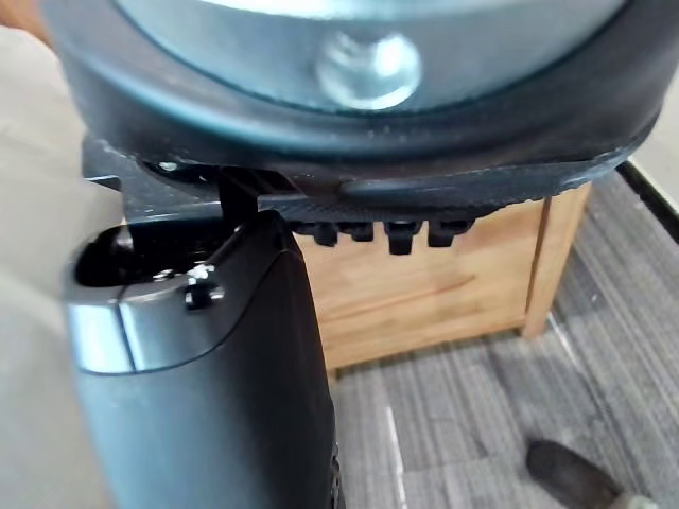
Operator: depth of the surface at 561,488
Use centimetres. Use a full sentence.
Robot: Relative to the camera, the surface at 561,488 sits at a depth of 48.7 centimetres.
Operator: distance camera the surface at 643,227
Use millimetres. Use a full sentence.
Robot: Relative to the camera, the surface at 643,227 sits at a depth of 599 millimetres.
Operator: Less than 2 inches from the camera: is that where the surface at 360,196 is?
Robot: Nope
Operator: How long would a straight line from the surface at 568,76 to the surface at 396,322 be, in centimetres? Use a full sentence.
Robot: The surface at 568,76 and the surface at 396,322 are 51.3 centimetres apart.
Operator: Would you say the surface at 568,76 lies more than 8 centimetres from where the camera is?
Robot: Nope
